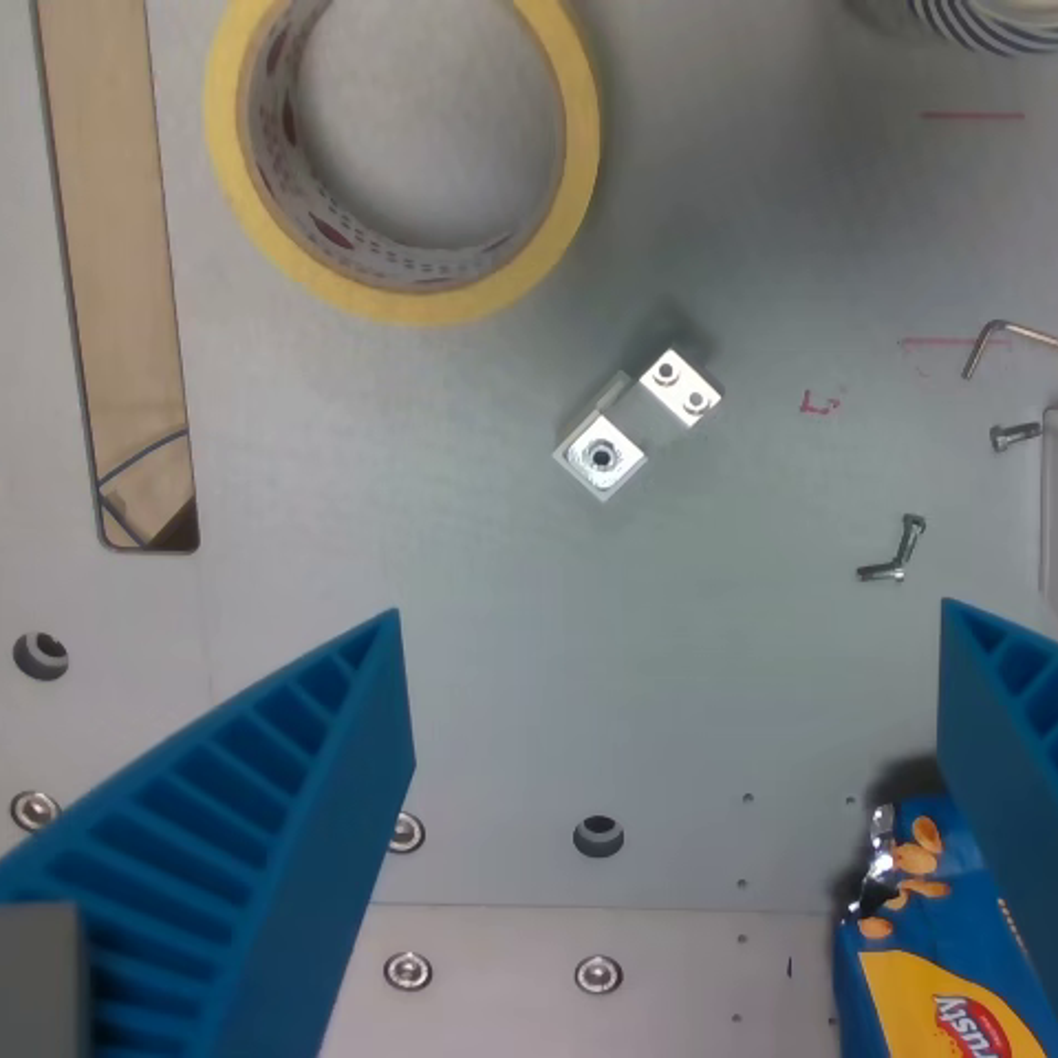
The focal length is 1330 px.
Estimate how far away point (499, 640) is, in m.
0.448
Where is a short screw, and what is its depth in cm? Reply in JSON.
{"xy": [1015, 435], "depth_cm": 41.8}
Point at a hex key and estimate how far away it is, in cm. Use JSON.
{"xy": [1052, 342], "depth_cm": 40.8}
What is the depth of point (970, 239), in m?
0.396
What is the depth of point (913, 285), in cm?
40.1
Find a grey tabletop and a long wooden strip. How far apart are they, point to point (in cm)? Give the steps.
Grey tabletop: pixel (501, 662), depth ≈ 45.1 cm
Long wooden strip: pixel (113, 265), depth ≈ 39.6 cm
Gap in the image plane ≈ 16.1 cm
Depth gap = 45.1 - 39.6 = 5.5 cm
Straight-line distance = √(gap in the image plane² + depth gap²) = √(16.1² + 5.5²) = 17.0 cm
